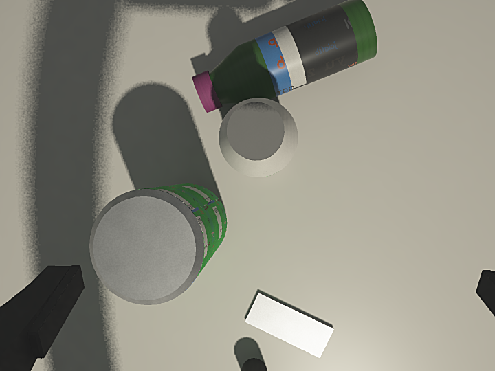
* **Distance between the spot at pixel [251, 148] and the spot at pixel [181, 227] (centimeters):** 5.8 cm
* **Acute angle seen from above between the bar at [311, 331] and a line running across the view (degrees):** 25°
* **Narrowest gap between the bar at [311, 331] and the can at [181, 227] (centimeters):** 5.1 cm
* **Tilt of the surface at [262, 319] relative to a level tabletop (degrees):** 0°
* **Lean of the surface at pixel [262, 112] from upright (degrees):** 90°
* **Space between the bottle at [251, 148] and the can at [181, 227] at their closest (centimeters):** 3.1 cm
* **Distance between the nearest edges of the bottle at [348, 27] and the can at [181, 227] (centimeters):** 5.8 cm
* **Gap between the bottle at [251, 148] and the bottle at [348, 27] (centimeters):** 0.8 cm
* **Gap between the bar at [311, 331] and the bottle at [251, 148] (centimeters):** 9.8 cm
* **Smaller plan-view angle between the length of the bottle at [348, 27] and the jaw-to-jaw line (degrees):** 22°
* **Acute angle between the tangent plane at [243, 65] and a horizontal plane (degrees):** 21°
